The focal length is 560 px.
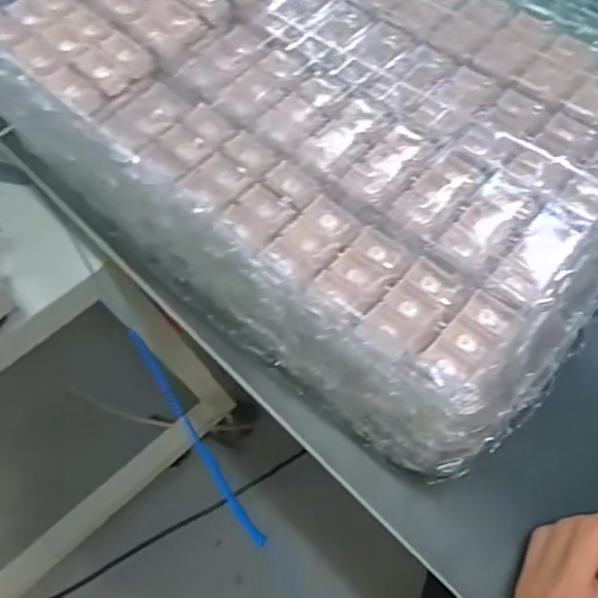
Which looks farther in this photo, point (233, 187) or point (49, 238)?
point (49, 238)

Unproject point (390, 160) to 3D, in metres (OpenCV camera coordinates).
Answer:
(0.068, -0.099, 0.403)

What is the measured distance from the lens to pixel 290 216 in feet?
1.287

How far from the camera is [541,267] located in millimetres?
336

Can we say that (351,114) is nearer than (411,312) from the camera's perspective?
No

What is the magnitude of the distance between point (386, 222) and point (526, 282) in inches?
3.95

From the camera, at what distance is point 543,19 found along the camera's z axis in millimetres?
441

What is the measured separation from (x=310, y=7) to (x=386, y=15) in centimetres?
6.4

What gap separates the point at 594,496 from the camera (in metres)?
0.452

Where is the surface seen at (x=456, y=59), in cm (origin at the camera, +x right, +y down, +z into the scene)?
(12.7, -18.9, 44.0)

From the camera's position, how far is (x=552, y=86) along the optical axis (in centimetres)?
41.0

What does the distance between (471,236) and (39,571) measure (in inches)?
40.05

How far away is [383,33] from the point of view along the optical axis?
18.25 inches

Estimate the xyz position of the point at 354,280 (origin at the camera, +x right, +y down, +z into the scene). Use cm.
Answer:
(3.7, -1.1, 35.9)

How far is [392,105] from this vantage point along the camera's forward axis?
428mm

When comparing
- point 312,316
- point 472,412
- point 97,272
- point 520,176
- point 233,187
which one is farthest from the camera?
point 97,272

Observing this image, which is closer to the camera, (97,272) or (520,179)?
(520,179)

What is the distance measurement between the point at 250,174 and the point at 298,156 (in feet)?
0.119

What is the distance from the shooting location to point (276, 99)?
444 mm

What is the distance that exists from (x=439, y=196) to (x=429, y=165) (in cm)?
3.0

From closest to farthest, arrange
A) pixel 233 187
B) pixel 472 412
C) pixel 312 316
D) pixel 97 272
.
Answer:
pixel 472 412 → pixel 312 316 → pixel 233 187 → pixel 97 272

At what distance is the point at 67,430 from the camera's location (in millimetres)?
1140
